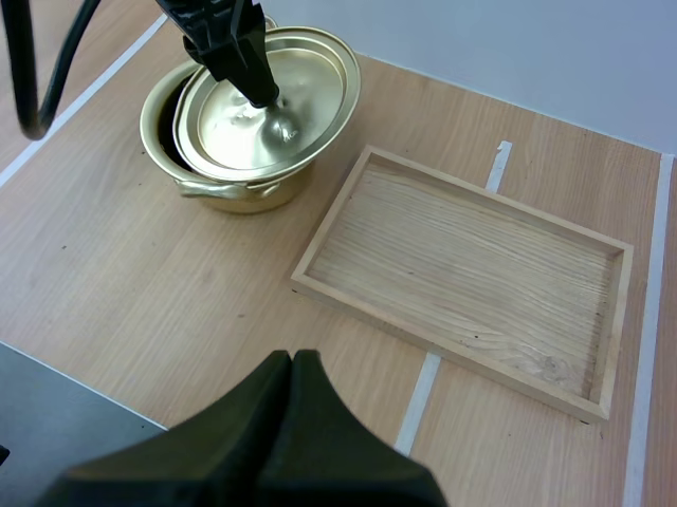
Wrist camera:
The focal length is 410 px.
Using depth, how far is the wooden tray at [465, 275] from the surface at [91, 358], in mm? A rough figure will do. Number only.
319

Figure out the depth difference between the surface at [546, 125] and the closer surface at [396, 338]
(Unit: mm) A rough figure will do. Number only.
111

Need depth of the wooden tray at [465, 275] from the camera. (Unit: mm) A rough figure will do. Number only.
360

